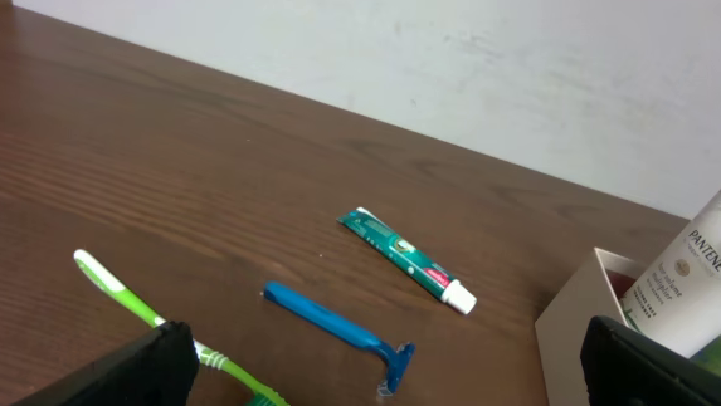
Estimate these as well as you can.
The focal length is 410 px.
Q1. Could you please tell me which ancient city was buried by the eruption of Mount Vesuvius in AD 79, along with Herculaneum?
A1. Pompeii

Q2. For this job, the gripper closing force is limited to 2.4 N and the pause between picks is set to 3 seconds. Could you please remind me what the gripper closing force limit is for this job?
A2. The gripper closing force is limited to 2.4 N.

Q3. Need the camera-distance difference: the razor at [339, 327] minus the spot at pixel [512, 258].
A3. -5.5 inches

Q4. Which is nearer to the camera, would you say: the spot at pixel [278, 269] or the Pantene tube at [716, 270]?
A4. the Pantene tube at [716, 270]

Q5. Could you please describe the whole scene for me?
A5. Several personal care items are laid out on a dark brown wood-grain surface beside a pale wall. A white box holding some toiletries stands on the right, and two black gripper fingers reach in from the bottom edge.

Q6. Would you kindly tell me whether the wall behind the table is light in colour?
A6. Yes, the wall is a pale, whitish colour.

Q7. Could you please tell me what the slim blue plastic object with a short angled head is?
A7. It is a disposable razor.

